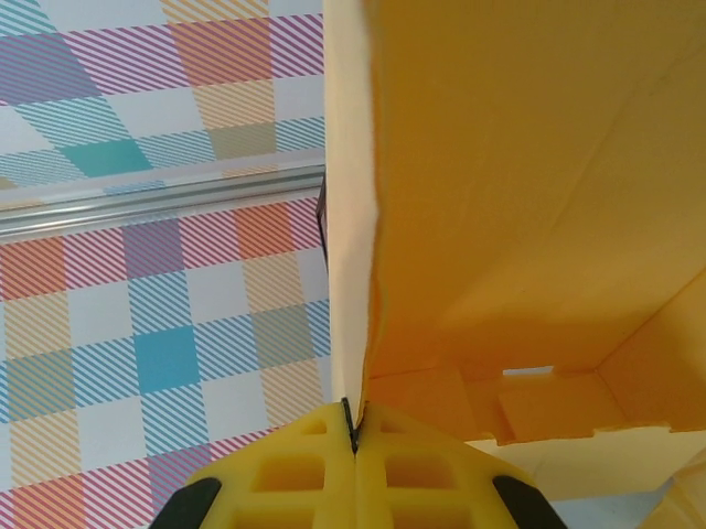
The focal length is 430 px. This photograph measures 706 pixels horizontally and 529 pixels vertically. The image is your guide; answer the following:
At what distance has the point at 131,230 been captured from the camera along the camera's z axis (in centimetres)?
67.8

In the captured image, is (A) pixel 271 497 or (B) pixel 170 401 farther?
(B) pixel 170 401

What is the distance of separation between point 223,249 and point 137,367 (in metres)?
0.216

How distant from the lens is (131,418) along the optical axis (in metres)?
0.619

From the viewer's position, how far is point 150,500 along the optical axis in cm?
59.9

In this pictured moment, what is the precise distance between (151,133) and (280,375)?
379mm

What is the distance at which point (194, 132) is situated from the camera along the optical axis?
1.775ft

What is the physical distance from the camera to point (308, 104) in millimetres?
532

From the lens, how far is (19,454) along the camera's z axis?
23.29 inches

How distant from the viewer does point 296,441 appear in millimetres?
73

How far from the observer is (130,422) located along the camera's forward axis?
0.618 metres

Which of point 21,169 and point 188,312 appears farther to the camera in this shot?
point 188,312

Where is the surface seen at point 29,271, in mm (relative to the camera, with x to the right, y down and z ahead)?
(-478, 8, 644)

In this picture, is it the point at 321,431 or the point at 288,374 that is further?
the point at 288,374

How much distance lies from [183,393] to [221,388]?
54 mm

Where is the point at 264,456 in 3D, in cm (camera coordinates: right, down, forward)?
(-1.3, 3.0, 6.9)

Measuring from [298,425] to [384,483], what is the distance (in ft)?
0.073
